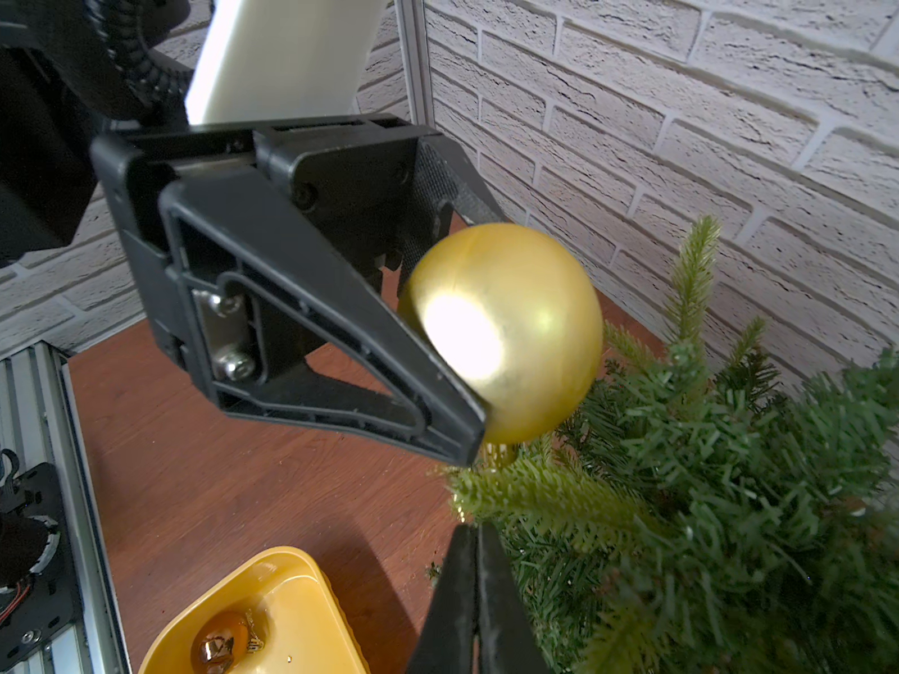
> Report the depth value at the ball at pixel (497, 298). I need it in m.
approximately 0.090 m
> The ball at pixel (497, 298) width in m?
approximately 0.043 m
